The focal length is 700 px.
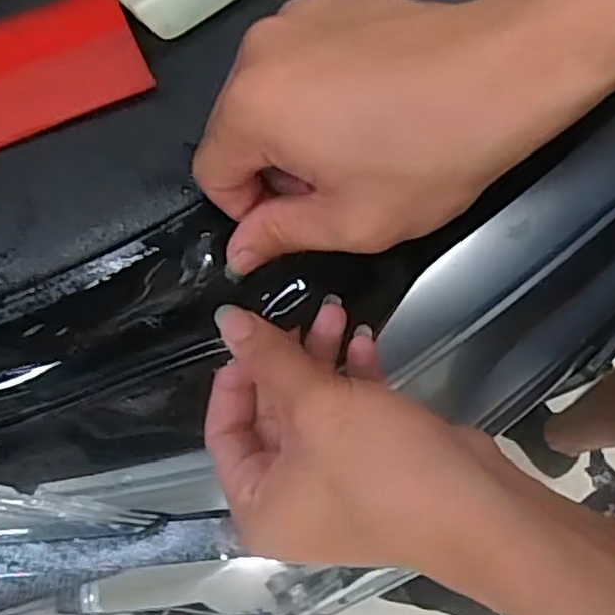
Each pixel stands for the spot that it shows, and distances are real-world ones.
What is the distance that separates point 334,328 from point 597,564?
0.13 meters

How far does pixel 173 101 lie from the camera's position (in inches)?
11.41

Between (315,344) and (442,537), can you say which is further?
(315,344)

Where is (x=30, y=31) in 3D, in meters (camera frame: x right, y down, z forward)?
(-0.123, -0.122, 0.310)

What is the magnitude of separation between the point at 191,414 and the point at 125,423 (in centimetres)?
2.8

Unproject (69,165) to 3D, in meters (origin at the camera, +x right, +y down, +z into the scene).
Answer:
(-0.097, -0.058, 0.285)

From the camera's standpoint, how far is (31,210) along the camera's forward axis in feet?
0.93

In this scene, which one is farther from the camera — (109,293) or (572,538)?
(109,293)

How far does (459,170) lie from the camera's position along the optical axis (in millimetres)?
220

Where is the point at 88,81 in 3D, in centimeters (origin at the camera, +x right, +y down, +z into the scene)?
(-9.1, -9.4, 29.1)

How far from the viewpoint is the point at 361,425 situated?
0.24 meters

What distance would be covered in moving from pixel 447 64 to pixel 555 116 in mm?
38

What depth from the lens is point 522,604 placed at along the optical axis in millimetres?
227

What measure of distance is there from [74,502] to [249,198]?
180mm

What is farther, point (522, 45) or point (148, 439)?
point (148, 439)

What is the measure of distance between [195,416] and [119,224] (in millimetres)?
91

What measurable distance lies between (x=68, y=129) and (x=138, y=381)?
0.11 meters

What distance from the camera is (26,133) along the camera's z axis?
28.4 cm

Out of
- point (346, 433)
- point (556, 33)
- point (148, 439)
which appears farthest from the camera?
point (148, 439)

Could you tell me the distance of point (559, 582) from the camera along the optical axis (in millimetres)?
224

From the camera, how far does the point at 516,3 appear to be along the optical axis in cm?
22.2

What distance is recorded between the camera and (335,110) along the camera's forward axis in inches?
8.53

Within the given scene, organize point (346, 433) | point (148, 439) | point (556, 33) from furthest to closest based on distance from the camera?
1. point (148, 439)
2. point (346, 433)
3. point (556, 33)
